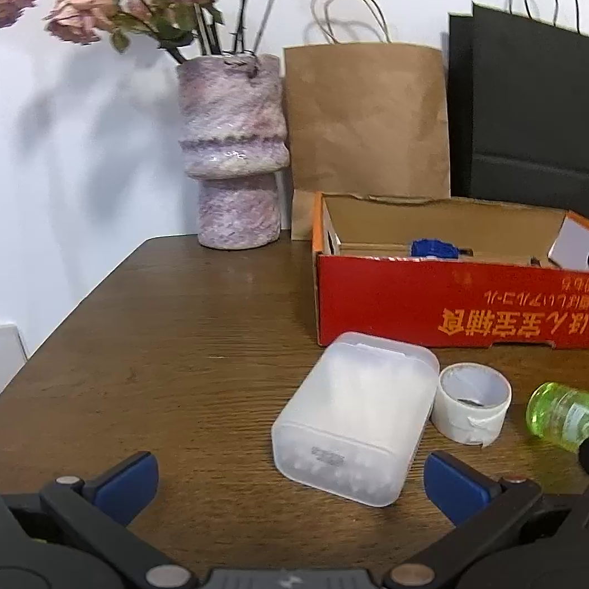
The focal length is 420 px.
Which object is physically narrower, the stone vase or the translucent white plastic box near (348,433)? the translucent white plastic box
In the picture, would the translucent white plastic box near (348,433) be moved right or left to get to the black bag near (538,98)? right
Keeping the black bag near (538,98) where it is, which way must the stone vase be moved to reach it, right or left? right
